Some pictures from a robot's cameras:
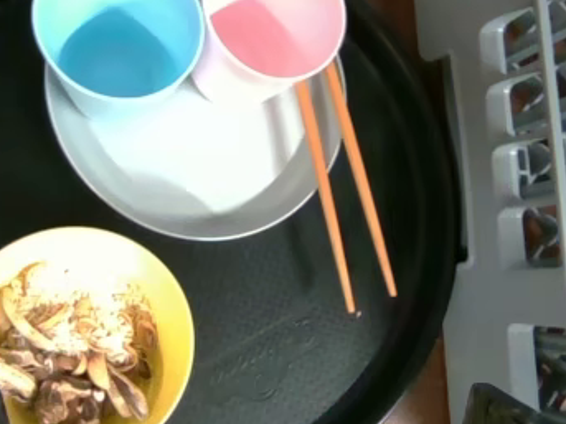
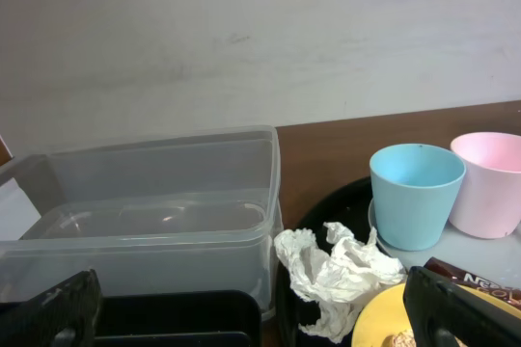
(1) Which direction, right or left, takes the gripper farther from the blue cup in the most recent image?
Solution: left
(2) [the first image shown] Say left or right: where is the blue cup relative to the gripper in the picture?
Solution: left
